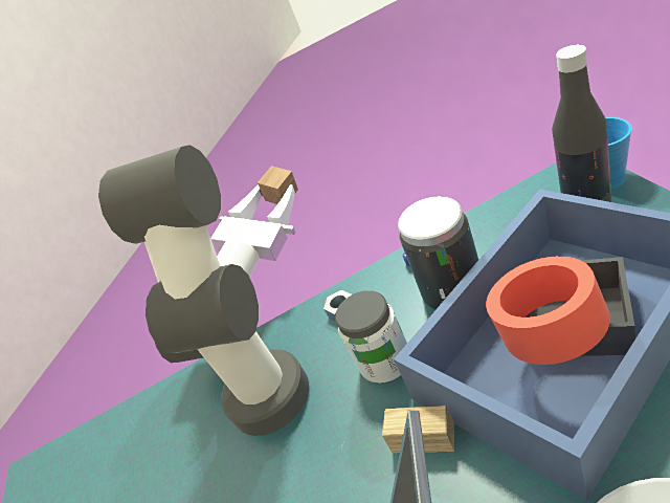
Nearer to camera: the bottle at x=580, y=131, or the block at x=276, y=183? bottle
Which of these two is further from the camera: point x=330, y=343, point x=329, y=242? point x=329, y=242
In this picture, how far from the camera is point x=497, y=490? Measure in cm. 50.8
Guess how far point x=664, y=408 is from the lens. Measure in cm. 50.9
